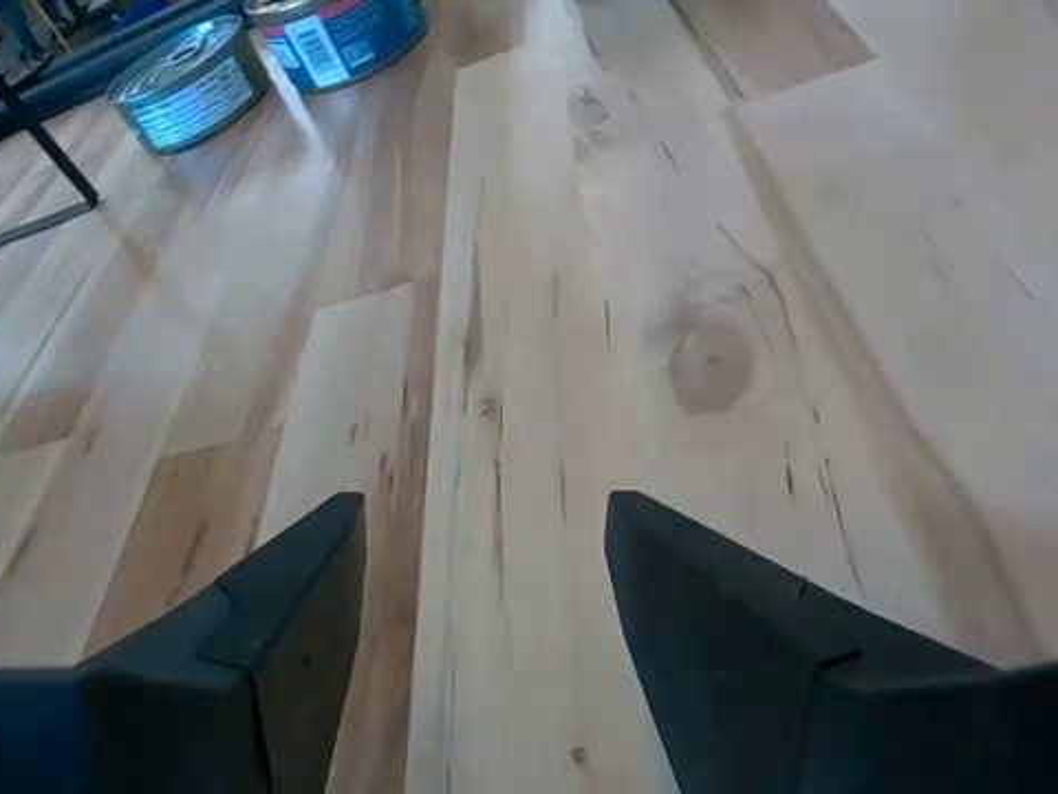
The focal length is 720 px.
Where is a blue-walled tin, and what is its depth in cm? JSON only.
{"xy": [333, 40], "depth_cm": 33.1}
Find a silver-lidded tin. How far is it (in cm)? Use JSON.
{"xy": [192, 84], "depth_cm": 36.1}
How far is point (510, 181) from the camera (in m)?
0.234
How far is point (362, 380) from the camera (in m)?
0.197
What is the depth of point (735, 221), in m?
0.181
